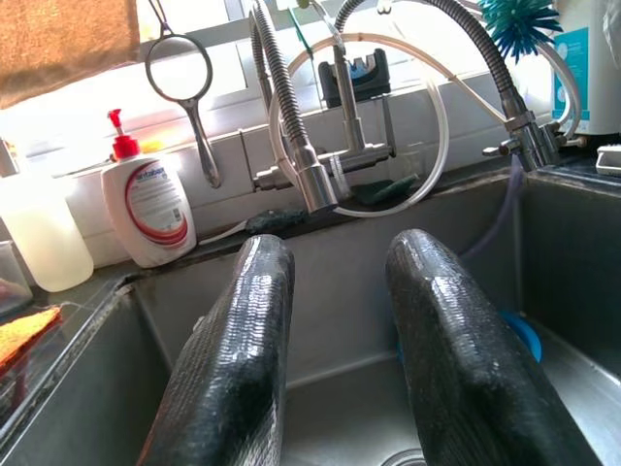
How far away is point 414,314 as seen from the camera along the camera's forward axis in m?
0.076

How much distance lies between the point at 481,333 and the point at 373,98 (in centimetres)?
47.0

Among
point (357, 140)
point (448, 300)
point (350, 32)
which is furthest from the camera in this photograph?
point (357, 140)

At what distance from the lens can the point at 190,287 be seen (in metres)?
0.484

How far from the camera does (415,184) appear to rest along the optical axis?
50.8 centimetres

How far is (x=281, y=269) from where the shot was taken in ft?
0.274

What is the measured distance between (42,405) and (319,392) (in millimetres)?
340

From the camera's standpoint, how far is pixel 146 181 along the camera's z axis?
0.453 meters

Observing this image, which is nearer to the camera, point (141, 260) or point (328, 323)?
point (141, 260)

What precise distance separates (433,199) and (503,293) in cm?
18.8

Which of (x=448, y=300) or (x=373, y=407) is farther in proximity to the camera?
(x=373, y=407)

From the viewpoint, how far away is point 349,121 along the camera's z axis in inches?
18.66

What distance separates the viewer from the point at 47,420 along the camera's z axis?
0.900ft

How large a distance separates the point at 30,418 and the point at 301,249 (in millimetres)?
310

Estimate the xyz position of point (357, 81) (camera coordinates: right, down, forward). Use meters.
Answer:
(0.057, -0.194, 0.494)

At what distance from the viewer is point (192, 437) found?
0.053m

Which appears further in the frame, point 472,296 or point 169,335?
point 169,335

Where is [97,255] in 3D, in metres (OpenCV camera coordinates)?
(-0.291, 0.032, 0.516)

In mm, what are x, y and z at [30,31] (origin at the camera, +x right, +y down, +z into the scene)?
(-330, -234, 446)

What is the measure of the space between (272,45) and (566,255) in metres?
0.407

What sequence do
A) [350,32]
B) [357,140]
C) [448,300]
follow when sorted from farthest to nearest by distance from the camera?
[357,140] → [350,32] → [448,300]

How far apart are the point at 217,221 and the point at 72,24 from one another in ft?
0.951

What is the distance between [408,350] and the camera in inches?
3.25
